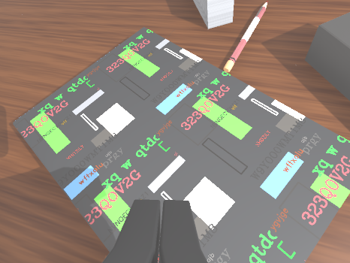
Work out how far the pencil at x=245, y=39 is from the camera's viewpoint.
Answer: The depth is 0.250m.
Estimate the camera's range to the book at x=194, y=153.
Answer: 0.171m or so.
Not the pixel distance, the real one: how far is the block at x=213, y=1 from the book at x=194, y=153?
Answer: That's roughly 0.173m.
Seen from the camera, which is farther off, pixel x=264, y=134 or the block at x=213, y=1?
Answer: The block at x=213, y=1, it's more distant.
camera to pixel x=346, y=174 distance pls
Answer: Maybe 0.149m.
What's the as-the-crow-flies distance from pixel x=72, y=177 to the pencil at x=245, y=39?
Answer: Roughly 0.210m.
Guess how far pixel x=72, y=177 is from the lens.
Answer: It's 0.176m away.
How far is pixel x=349, y=212 from me, looking through this camera?
Answer: Close to 0.161m.
